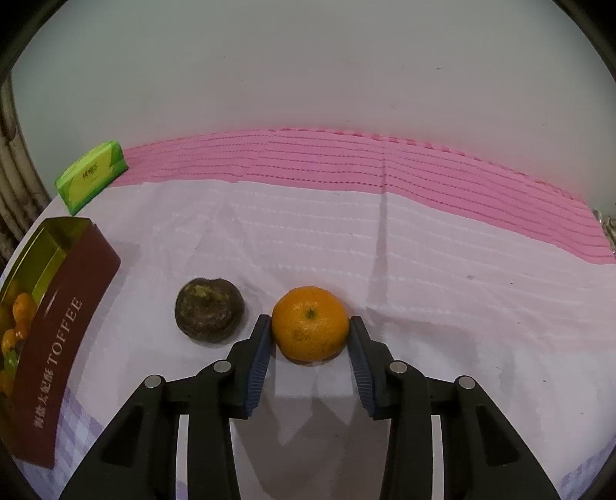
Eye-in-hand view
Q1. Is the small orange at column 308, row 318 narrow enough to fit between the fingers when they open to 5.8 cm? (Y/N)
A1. Y.

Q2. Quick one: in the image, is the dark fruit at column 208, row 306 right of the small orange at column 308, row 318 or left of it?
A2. left

